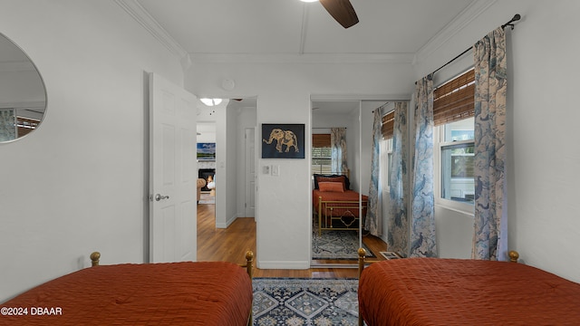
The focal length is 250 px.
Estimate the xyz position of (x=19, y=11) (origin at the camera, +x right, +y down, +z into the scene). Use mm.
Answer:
(-1370, -769, 1254)

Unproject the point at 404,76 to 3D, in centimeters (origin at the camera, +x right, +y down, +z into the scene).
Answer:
(141, -107, 305)

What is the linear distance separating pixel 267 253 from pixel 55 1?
2.80 meters

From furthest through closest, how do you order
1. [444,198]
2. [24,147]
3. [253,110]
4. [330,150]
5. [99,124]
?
[253,110]
[330,150]
[444,198]
[99,124]
[24,147]

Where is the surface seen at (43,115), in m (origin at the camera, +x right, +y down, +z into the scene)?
(-1.35, -0.26, 1.35)

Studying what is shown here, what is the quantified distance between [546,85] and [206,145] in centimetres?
943

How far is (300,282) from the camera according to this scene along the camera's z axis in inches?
103

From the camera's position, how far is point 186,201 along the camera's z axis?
273cm

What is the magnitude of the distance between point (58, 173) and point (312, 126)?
7.76ft

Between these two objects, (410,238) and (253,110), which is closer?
(410,238)

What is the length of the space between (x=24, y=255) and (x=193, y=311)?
99 cm

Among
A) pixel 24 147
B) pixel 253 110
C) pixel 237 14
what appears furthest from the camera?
pixel 253 110

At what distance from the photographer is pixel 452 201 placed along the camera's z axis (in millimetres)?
2484

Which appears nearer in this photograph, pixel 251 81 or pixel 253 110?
pixel 251 81

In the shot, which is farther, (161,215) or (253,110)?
(253,110)

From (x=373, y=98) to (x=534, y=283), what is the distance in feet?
7.57

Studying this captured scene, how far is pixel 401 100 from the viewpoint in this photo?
10.1ft

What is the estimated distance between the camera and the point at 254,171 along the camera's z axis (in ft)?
18.3

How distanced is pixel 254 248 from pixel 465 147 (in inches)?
116

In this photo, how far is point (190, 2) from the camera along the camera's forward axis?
2.05 m

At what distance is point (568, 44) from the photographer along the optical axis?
1.38 meters

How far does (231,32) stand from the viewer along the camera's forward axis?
250 centimetres

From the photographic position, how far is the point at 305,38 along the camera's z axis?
2600 millimetres
